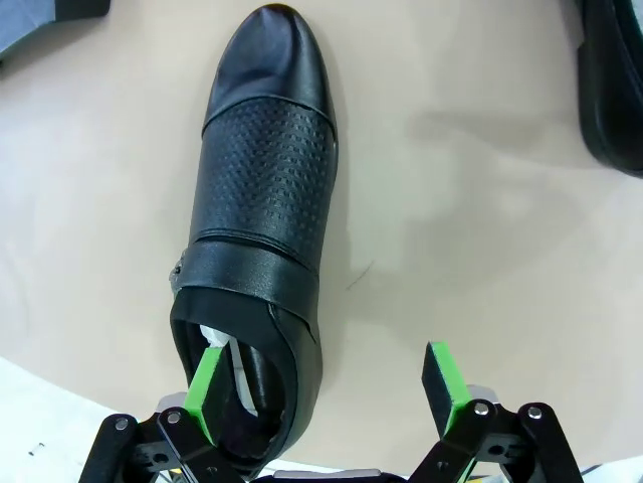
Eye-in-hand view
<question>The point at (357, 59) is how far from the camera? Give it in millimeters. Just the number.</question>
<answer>202</answer>
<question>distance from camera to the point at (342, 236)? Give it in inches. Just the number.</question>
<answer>9.2</answer>
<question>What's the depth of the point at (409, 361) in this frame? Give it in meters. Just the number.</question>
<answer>0.243</answer>
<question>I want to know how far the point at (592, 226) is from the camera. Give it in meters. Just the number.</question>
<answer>0.190</answer>
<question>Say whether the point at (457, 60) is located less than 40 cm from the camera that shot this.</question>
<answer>yes</answer>
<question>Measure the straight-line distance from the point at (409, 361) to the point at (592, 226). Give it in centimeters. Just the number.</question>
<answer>15.6</answer>
